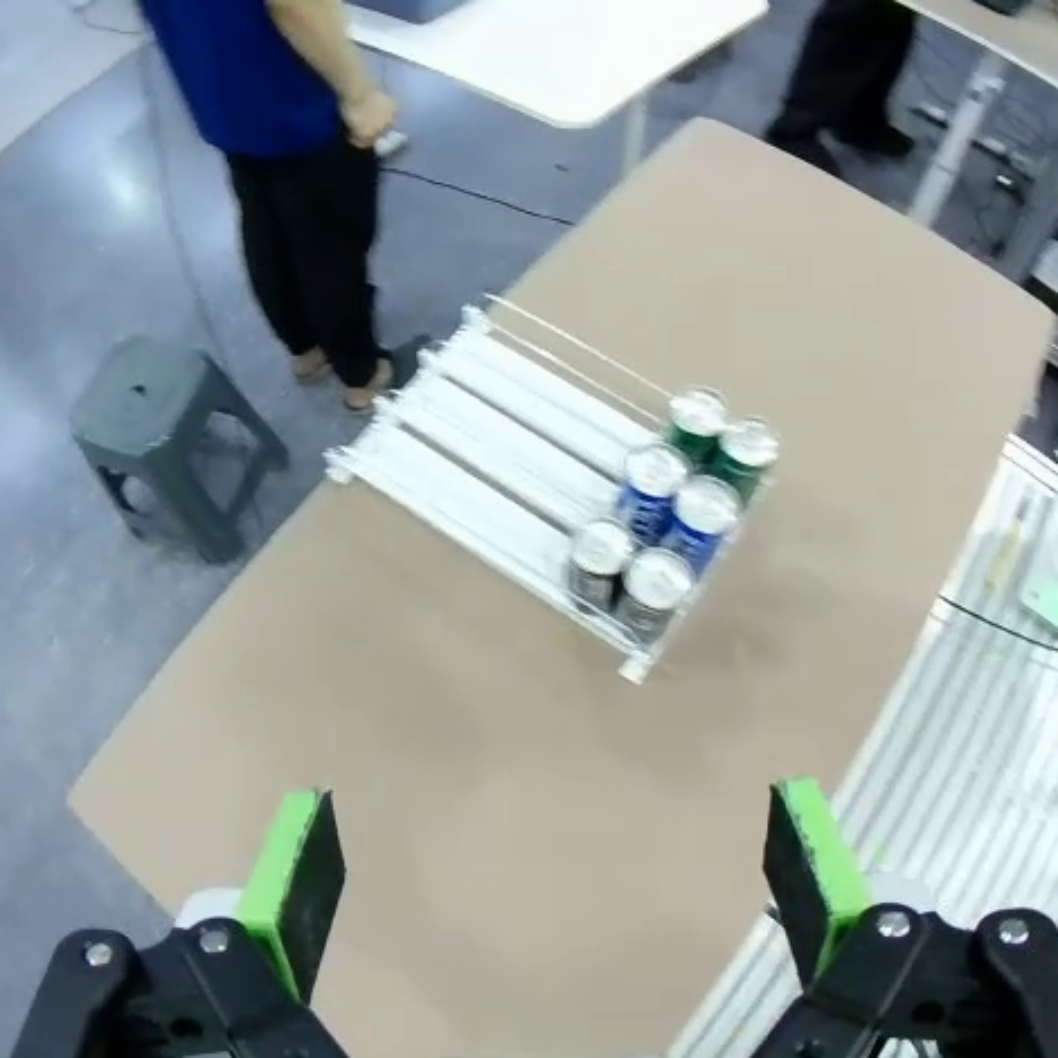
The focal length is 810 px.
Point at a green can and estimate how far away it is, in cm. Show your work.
Position in the image: (698, 410)
Opposite edges: (690, 459), (703, 388)
Size in the image = √((703 - 690)² + (459 - 388)²) = 72 px
Actual size ≈ 6.4 cm
Depth = focal length · actual size / size in the image = 810 · 6.4 / 72 = 72.0 cm
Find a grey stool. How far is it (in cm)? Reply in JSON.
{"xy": [154, 395], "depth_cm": 140.8}
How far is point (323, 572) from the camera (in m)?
0.777
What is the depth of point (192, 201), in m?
2.213
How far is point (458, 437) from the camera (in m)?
0.831
